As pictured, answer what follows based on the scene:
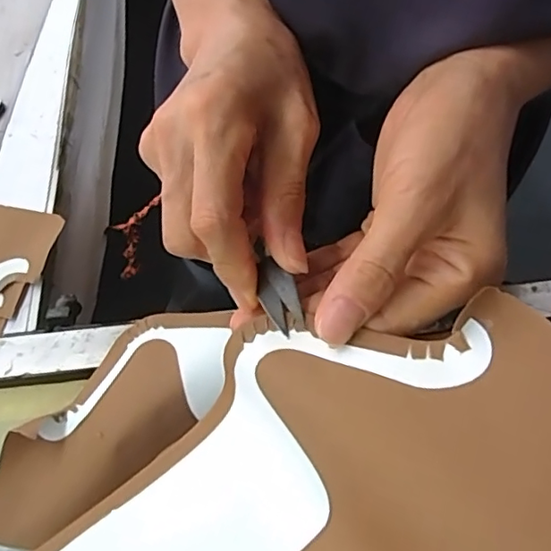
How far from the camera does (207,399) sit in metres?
0.32

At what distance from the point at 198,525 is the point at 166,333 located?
0.11m

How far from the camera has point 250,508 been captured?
24.8 centimetres

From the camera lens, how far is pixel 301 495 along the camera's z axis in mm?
239

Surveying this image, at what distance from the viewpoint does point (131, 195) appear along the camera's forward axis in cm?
69.9

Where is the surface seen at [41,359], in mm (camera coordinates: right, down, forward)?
(-143, 49, 342)

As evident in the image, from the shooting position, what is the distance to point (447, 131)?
0.20 meters

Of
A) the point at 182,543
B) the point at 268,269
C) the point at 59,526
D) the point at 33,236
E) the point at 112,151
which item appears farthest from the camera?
the point at 112,151

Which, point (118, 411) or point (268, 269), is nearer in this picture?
point (268, 269)

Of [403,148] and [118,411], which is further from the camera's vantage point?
[118,411]

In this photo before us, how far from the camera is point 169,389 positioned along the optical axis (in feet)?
1.05

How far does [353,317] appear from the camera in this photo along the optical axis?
206 mm

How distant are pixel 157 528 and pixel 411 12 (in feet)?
0.81

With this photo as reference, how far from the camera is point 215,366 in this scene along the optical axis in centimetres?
32.0

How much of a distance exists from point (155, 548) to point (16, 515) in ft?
0.33

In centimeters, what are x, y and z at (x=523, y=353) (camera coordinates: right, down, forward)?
(7.8, 2.3, 18.3)

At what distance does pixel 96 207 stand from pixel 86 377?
15.30 inches

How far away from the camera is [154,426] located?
0.32 m

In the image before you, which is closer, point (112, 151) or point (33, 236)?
point (33, 236)

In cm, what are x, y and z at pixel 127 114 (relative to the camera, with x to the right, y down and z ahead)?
(-21.6, -23.5, 76.8)

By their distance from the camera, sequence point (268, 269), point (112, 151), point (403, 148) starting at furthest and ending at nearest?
point (112, 151) → point (268, 269) → point (403, 148)

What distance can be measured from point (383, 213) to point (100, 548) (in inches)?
7.54

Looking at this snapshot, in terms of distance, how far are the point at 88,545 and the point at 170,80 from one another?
1.251 feet
